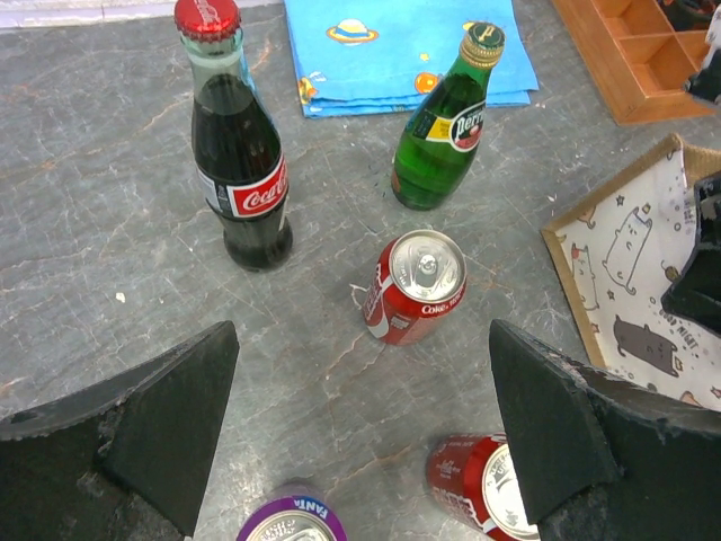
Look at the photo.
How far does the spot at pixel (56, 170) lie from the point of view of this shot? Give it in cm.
41.5
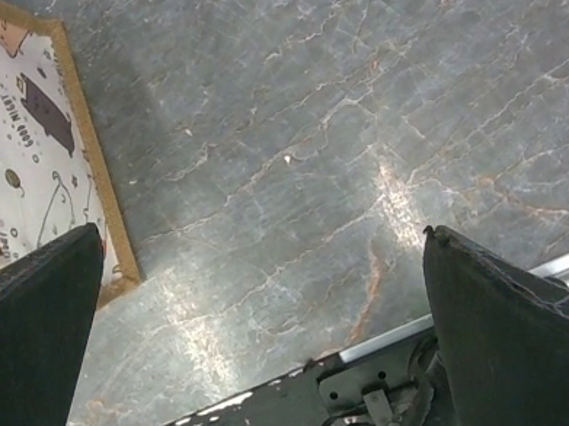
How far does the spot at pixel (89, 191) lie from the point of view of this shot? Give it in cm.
40.8
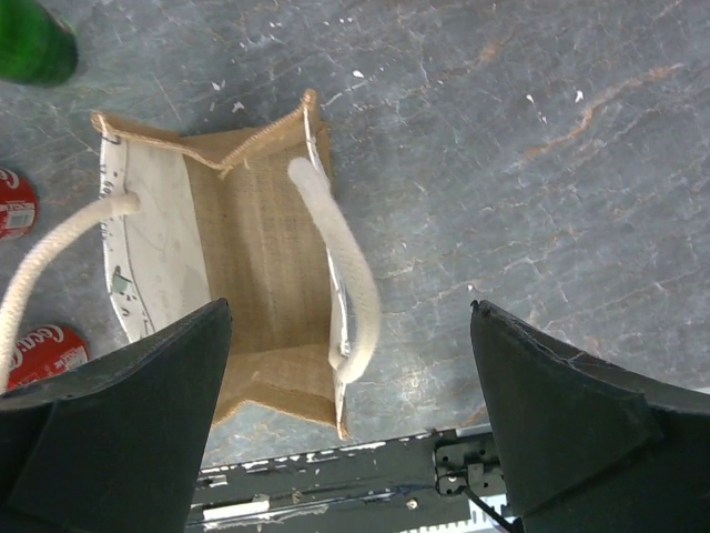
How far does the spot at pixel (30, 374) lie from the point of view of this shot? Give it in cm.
33.9
